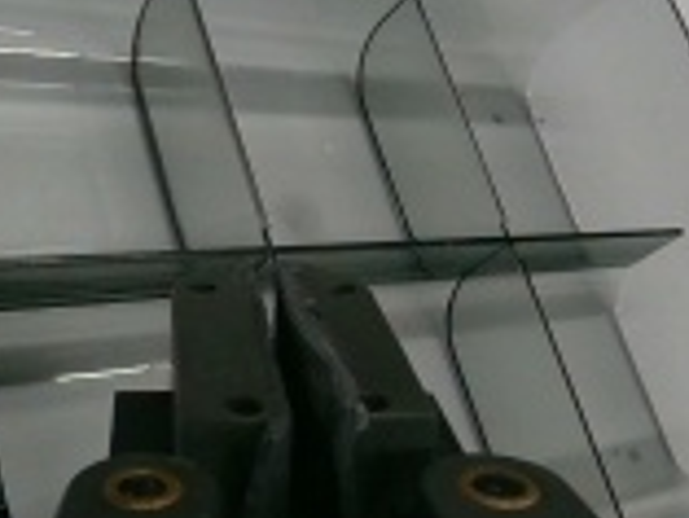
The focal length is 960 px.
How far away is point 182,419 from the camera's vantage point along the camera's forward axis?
0.263 feet

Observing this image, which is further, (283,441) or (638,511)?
(638,511)

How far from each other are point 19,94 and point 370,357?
10.7 centimetres

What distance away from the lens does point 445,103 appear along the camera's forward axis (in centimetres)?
20.6

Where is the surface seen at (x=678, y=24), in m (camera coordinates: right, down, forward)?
(0.073, -0.052, 0.232)

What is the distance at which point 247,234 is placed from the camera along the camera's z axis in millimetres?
159

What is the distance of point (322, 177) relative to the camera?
0.209 metres

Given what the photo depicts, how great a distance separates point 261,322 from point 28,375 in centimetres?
6.4

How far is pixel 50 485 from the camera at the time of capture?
0.142 meters

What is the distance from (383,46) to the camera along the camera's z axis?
21.9cm

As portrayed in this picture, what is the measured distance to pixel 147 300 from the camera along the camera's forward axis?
0.526 feet

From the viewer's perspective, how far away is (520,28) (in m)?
0.248

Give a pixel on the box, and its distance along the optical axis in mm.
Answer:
(625,252), 229 mm

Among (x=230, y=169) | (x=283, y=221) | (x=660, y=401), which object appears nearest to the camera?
(x=230, y=169)

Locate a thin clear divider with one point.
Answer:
(265, 269)

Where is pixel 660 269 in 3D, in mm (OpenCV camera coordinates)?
(73, 3, 239)

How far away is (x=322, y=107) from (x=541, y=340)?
0.233 feet

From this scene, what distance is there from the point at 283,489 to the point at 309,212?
123 mm

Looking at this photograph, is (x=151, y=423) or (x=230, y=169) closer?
(x=151, y=423)
